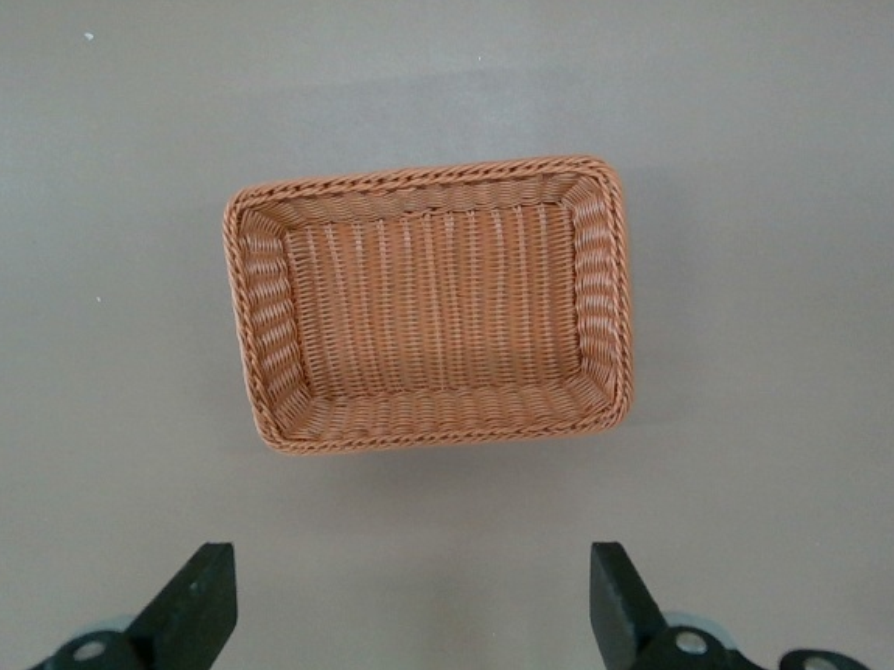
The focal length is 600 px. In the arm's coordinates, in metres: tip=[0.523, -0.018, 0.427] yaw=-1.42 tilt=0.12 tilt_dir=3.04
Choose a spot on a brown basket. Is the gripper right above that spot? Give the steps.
Brown basket: at (445, 305)
Going straight down, the gripper lands at: (454, 304)
Error right in the image ≈ -0.009 m
Error up in the image ≈ -0.002 m
Image right, in the arm's axes = (cos(yaw), sin(yaw)) = (cos(-1.42), sin(-1.42)) = (0.150, -0.989)
Image up, in the arm's axes = (-sin(yaw), cos(yaw)) = (0.989, 0.150)
Move = error right * image right + error up * image up = -0.009 * (0.150, -0.989) + (-0.002) * (0.989, 0.150) = (-0.003, 0.009) m
Goal = tip + move = (0.523, -0.018) + (-0.003, 0.009) = (0.520, -0.009) m
Length of the move = sqrt((-0.003)^2 + 0.009^2) = 0.009 m
Lined up (within 0.02 m)? 0.009 < 0.02, so yes
